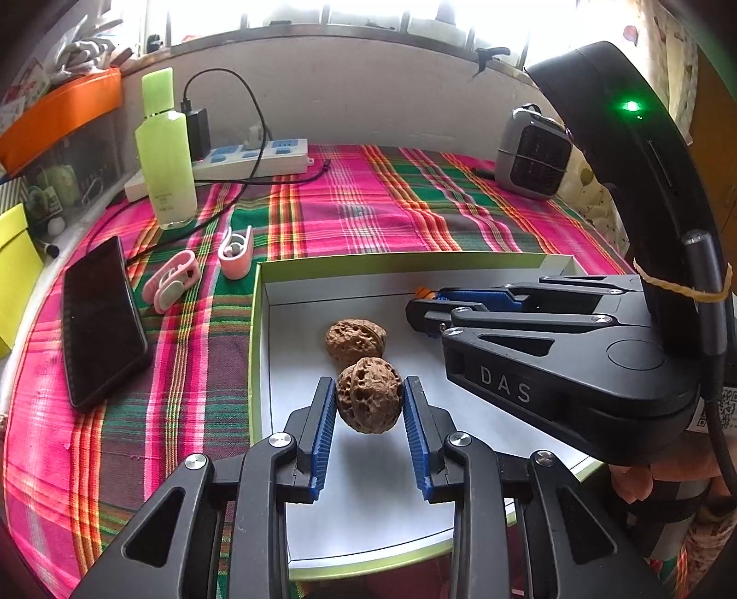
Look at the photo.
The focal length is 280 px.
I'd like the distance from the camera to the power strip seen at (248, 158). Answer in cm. 27.7
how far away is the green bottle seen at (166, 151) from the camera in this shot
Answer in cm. 16.6
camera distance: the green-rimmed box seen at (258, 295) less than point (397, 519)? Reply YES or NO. NO
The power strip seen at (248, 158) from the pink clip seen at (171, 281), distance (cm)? 20.2
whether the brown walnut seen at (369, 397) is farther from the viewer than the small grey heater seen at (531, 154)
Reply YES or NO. NO
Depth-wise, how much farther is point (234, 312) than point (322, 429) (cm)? 7.7
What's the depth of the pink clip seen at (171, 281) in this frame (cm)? 15.5
